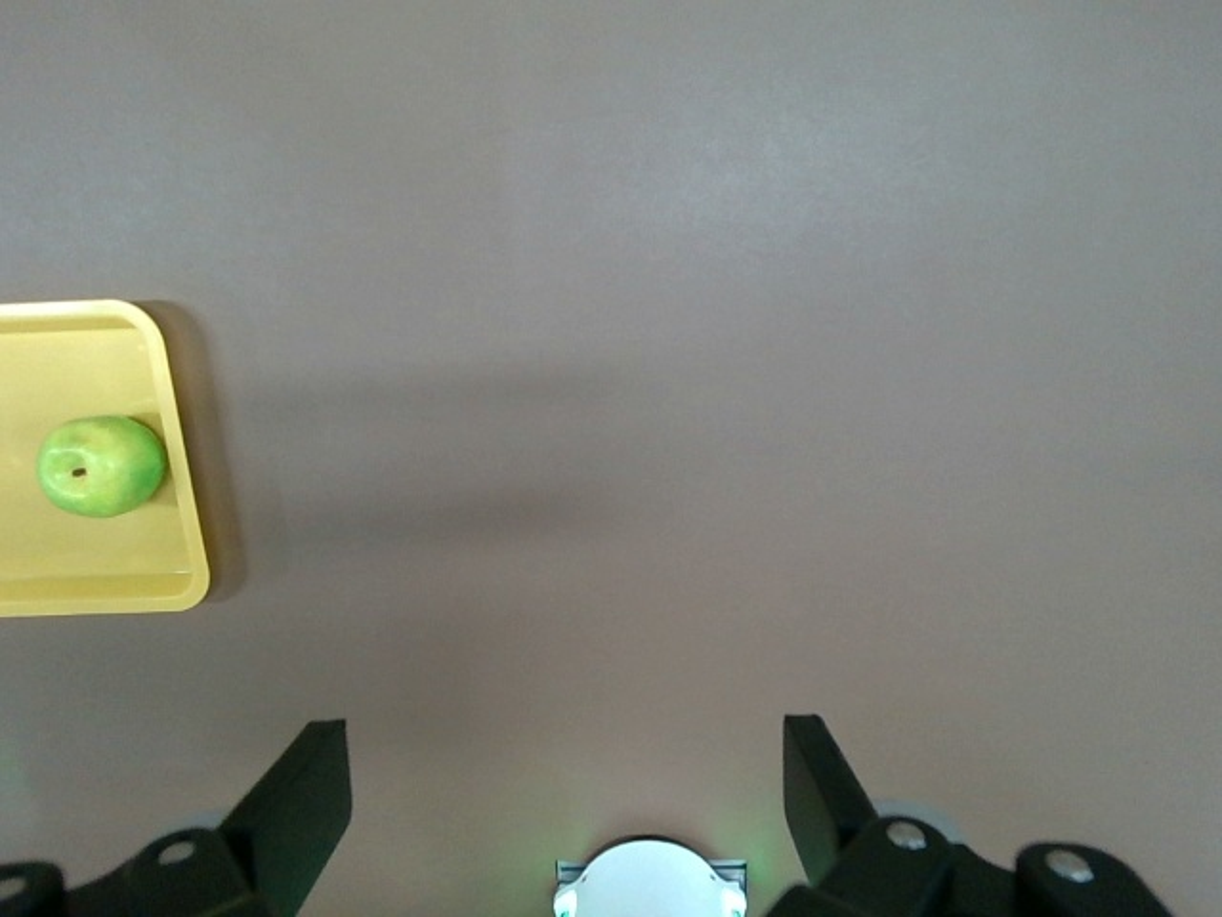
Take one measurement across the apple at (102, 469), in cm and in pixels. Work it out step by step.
Physical span ≈ 7.9 cm
Edges: (102, 417), (102, 518)
Span in pixels = 518 − 417 = 101 px
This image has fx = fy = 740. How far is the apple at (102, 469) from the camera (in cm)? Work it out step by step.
Depth = focal length × physical span / span in pixels = 740 × 7.9 / 101 = 57.9 cm
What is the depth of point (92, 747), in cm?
70.4
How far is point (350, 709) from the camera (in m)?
0.685
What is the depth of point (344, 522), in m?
0.637
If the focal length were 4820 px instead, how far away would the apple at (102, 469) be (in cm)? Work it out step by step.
Depth = focal length × physical span / span in pixels = 4820 × 7.9 / 101 = 377.0 cm
